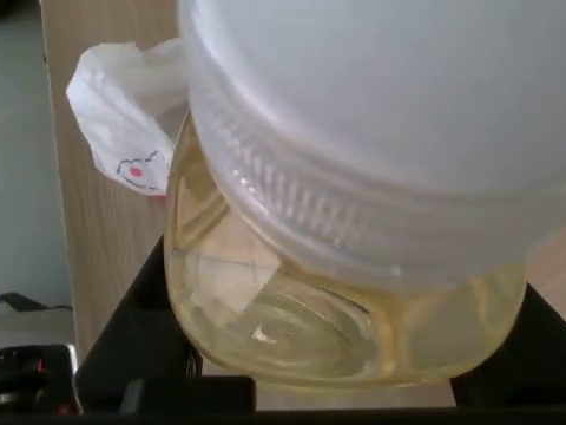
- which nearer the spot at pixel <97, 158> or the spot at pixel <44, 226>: the spot at pixel <97, 158>
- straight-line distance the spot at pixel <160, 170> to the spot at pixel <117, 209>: 3 in
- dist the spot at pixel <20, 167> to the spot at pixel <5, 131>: 7 in
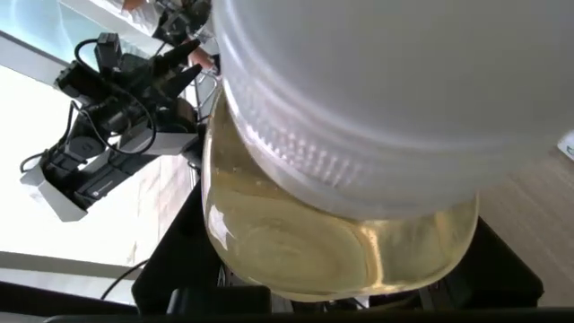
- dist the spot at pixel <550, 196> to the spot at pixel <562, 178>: 1 in
